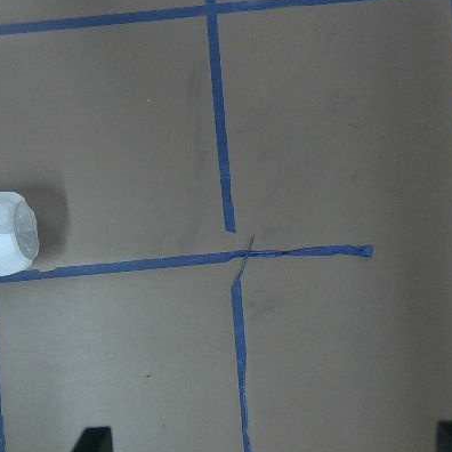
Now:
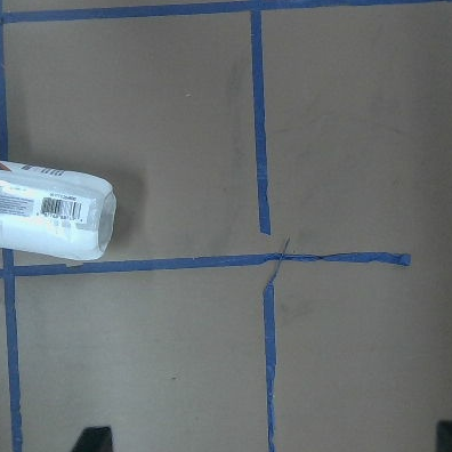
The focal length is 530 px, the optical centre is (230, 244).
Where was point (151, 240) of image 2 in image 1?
[120, 243]
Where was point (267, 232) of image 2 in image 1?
[232, 230]
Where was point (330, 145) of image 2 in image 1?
[290, 143]
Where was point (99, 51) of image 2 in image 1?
[61, 62]
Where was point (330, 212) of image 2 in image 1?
[293, 209]
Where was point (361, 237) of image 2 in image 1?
[324, 232]
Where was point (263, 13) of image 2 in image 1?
[219, 16]
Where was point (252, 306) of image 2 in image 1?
[221, 303]
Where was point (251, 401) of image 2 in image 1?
[224, 394]
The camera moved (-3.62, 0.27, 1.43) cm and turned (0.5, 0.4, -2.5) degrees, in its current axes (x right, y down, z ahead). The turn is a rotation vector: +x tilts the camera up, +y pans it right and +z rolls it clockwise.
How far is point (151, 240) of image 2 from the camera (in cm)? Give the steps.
In image 1: (120, 243)
Lens distortion: small
Corrected for the turn = (120, 243) rotated by (-0.5, -0.4, 2.5) degrees = (116, 243)
Disparity in x = 116 - 151 = -35 px
Pixels from centre = 116 - 230 = -114 px
Depth = (focal length * move right - pixels from centre * move ahead) / disparity = (530 * (-3.62) - (-114) * 1.43) / (-35) = (-1918.6 - (-163.02)) / (-35) = -1755.58 / (-35) = 50.2 cm
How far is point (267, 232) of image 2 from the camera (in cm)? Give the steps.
In image 1: (232, 230)
Lens distortion: small
Corrected for the turn = (232, 230) rotated by (-0.5, -0.4, 2.5) degrees = (229, 235)
Disparity in x = 229 - 267 = -38 px
Pixels from centre = 229 - 230 = -1 px
Depth = (focal length * move right - pixels from centre * move ahead) / disparity = (530 * (-3.62) - (-1) * 1.43) / (-38) = (-1918.6 - (-1.43)) / (-38) = -1917.17 / (-38) = 50.5 cm
